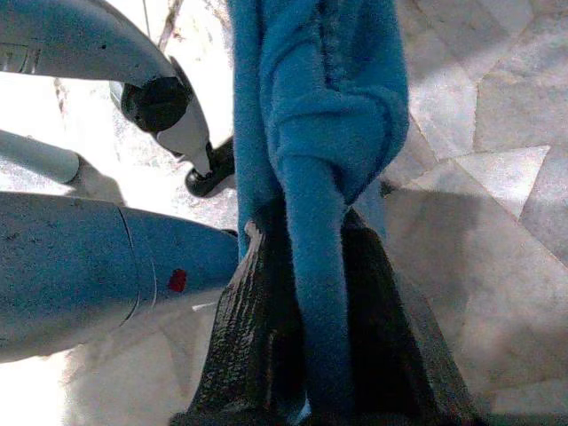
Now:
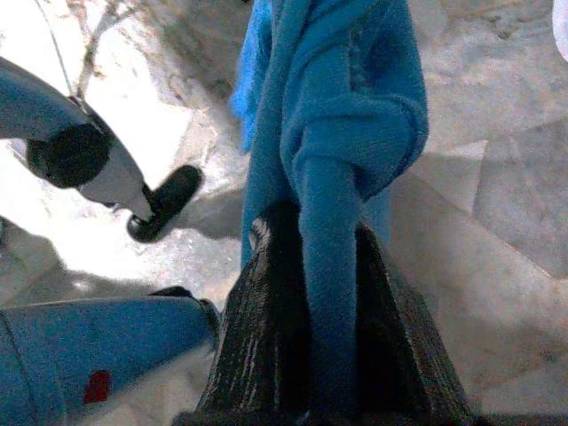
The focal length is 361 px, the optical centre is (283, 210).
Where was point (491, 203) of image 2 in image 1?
[541, 210]
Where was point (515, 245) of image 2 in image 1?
[558, 255]
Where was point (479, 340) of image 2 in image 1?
[504, 341]
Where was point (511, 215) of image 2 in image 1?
[562, 225]
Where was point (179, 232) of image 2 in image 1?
[231, 192]
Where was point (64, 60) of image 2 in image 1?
[149, 19]
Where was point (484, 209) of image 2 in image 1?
[533, 215]
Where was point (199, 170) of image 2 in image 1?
hidden
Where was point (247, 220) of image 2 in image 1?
on the gripper
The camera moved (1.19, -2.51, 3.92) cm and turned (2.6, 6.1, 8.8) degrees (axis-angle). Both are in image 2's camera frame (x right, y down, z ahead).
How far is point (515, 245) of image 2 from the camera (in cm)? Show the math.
In image 1: (558, 255)
Lens distortion: small
With the camera's turn undone = (558, 255) rotated by (-2.6, -6.1, -8.8) degrees = (507, 231)
Disparity in y = 231 - 245 = -14 px
Pixels from centre = 231 - 210 = 21 px
Depth = (focal length · move down - pixels from centre · move ahead) / disparity = (361 · (-2.51) - 21 · 3.92) / (-14) = (-906.11 - 82.32) / (-14) = -988.43 / (-14) = 70.6 cm
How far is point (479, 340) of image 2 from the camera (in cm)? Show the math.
In image 1: (504, 341)
Lens distortion: small
With the camera's turn undone = (504, 341) rotated by (-2.6, -6.1, -8.8) degrees = (475, 320)
Disparity in y = 320 - 340 = -20 px
Pixels from centre = 320 - 210 = 110 px
Depth = (focal length · move down - pixels from centre · move ahead) / disparity = (361 · (-2.51) - 110 · 3.92) / (-20) = (-906.11 - 431.2) / (-20) = -1337.31 / (-20) = 66.9 cm
